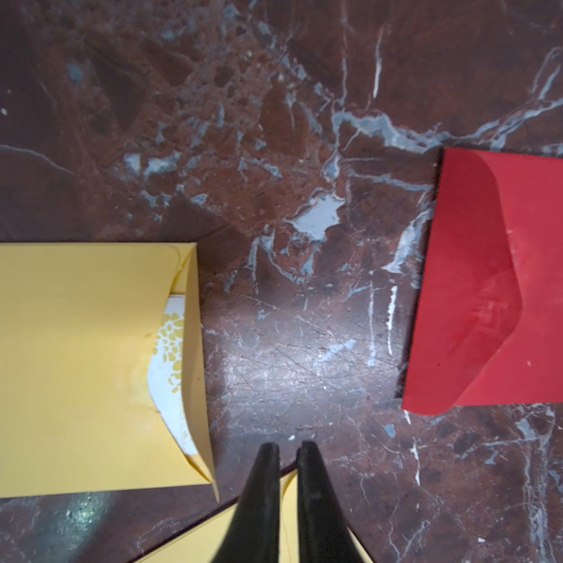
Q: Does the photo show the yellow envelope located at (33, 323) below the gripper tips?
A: no
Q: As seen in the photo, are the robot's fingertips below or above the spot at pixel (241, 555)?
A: above
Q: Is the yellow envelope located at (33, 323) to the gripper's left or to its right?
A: left
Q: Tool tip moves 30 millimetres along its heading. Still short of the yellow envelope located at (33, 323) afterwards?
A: yes
